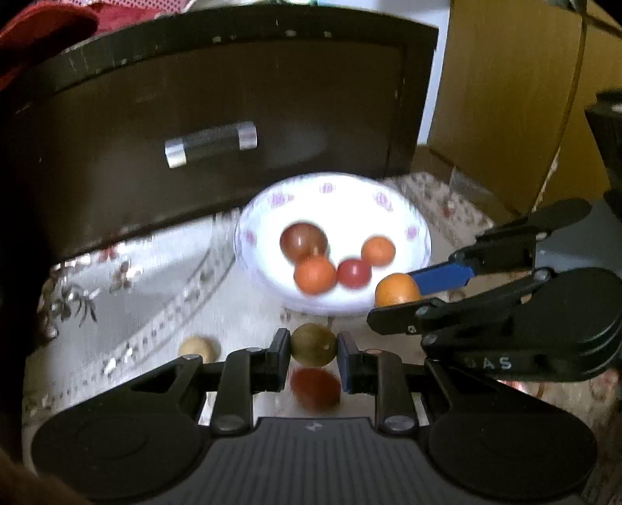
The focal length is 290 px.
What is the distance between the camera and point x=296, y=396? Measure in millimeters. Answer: 176
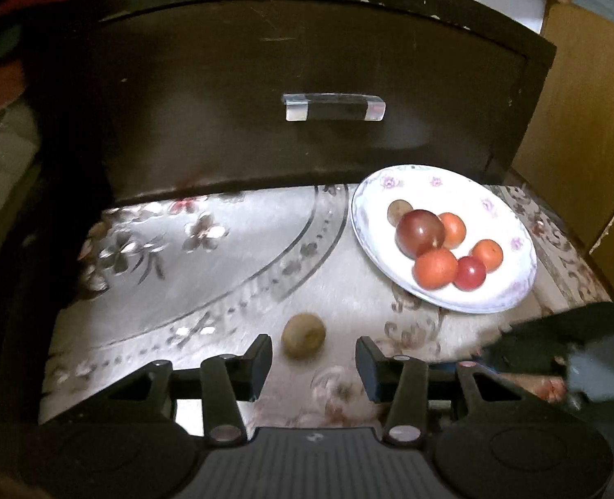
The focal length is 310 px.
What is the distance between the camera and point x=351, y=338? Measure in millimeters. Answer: 203
